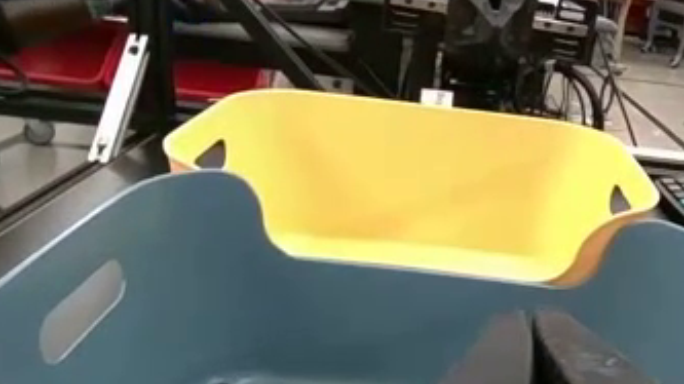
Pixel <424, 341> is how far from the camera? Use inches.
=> About 13.6 inches
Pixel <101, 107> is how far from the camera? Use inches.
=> About 32.4 inches
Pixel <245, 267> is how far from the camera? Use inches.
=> About 14.0 inches
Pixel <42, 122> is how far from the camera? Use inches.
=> About 32.9 inches
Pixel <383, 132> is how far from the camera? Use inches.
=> About 20.0 inches
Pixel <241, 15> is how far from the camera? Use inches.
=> About 29.3 inches
